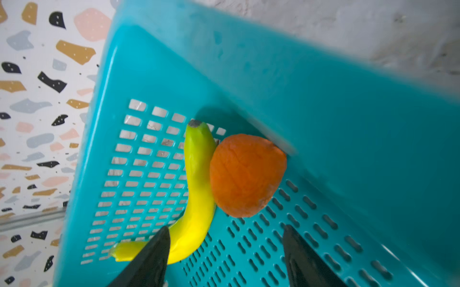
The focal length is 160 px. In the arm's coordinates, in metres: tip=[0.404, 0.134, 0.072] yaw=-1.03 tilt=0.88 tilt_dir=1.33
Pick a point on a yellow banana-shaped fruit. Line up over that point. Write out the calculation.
Yellow banana-shaped fruit: at (202, 213)
Spot straight below the gripper: (264, 211)
Gap right in the image ≈ -0.040 m
Gap up in the image ≈ -0.001 m
Image right, in the arm's axes = (cos(yaw), sin(yaw)) = (cos(-1.03), sin(-1.03)) = (0.515, -0.857)
Image up, in the arm's axes = (-sin(yaw), cos(yaw)) = (0.857, 0.515)
Move = gap right × image right + gap up × image up = -0.040 × (0.515, -0.857) + (-0.001) × (0.857, 0.515) = (-0.021, 0.034) m
Goal = tip + move = (0.404, 0.134) + (-0.021, 0.034) = (0.383, 0.168) m
Length of the move = √((-0.021)² + 0.034²) = 0.040 m
Lined up to begin with (within 0.02 m)? 0.040 ≥ 0.02, so no
